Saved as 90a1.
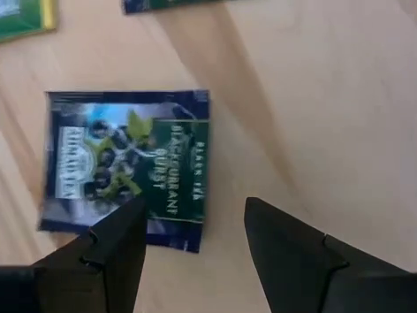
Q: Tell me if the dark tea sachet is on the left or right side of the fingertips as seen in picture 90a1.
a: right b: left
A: b: left
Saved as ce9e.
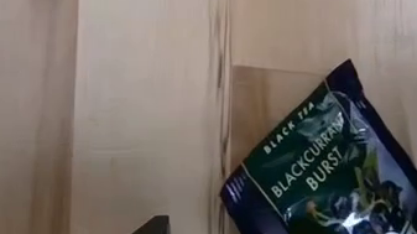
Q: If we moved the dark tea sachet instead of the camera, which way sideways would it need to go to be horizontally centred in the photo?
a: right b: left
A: b: left
